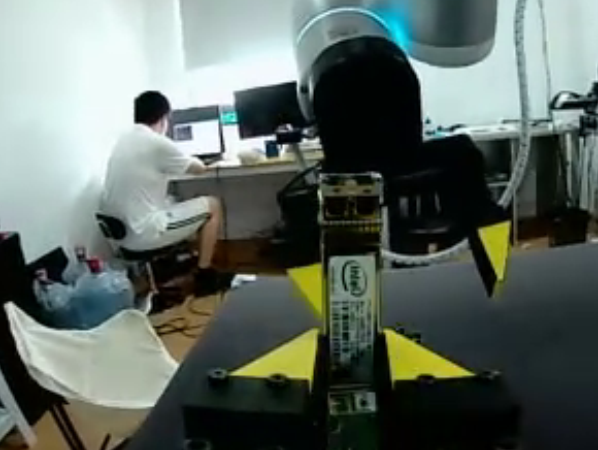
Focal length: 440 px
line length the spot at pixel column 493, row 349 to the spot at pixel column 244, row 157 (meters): 2.40
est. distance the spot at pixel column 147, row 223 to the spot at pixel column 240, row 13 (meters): 1.73
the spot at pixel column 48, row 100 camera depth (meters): 2.23
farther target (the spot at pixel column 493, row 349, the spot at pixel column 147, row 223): spot at pixel column 147, row 223
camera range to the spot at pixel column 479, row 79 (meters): 2.63
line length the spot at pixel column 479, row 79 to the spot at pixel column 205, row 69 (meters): 2.00
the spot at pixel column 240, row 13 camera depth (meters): 2.90
